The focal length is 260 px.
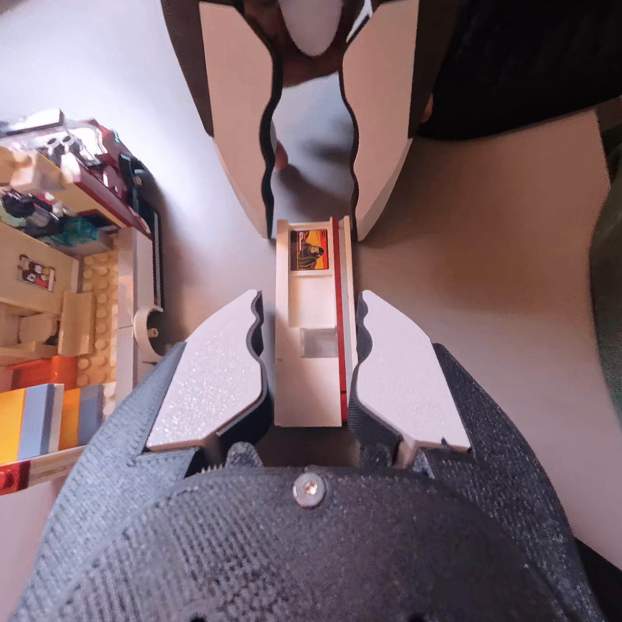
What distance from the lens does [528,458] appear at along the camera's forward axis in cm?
5.9

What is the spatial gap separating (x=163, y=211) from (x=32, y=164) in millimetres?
74

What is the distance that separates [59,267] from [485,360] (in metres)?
0.22

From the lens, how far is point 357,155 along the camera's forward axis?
0.386 feet

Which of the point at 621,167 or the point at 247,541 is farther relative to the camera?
the point at 621,167

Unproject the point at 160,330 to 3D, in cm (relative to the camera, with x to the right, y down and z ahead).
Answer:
(-8.7, 1.2, 15.1)

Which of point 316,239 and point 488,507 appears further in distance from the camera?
point 316,239

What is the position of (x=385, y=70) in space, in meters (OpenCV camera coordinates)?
(0.028, -0.091, 0.099)

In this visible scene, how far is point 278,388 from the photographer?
0.426ft

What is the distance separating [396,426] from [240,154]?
128 mm

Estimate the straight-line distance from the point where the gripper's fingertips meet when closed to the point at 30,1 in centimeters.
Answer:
40.4

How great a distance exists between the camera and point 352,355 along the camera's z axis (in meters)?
0.14

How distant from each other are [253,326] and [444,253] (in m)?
0.12

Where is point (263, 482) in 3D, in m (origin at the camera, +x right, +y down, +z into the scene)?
(-0.009, 0.033, 0.051)

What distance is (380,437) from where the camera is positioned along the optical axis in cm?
6.8

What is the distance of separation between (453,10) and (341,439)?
173 millimetres

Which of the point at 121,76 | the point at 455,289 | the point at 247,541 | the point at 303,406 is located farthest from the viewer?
the point at 121,76

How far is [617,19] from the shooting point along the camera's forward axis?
170mm

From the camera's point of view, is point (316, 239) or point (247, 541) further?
point (316, 239)

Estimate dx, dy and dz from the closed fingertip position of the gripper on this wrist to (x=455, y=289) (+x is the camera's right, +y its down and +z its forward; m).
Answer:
(0.082, -0.003, 0.003)

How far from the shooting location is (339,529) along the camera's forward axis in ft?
0.15

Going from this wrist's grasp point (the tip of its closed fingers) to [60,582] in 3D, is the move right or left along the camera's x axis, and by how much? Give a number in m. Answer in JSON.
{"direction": "left", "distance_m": 0.040}

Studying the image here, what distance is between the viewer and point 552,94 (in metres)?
0.16

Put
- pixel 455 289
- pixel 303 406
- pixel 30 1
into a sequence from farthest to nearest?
pixel 30 1 > pixel 455 289 > pixel 303 406

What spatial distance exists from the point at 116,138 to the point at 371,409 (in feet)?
0.67

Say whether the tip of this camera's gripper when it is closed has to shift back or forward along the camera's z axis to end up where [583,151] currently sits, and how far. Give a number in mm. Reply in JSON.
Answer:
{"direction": "forward", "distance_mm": 23}

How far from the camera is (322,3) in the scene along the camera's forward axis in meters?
0.10
